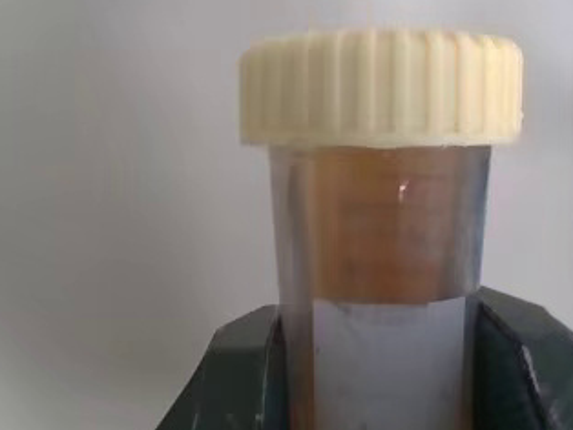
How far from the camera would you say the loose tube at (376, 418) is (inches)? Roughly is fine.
3
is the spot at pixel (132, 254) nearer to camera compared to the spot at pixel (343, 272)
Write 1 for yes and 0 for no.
0
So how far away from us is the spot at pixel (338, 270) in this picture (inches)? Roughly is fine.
3
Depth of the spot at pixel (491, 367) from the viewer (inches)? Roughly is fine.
3
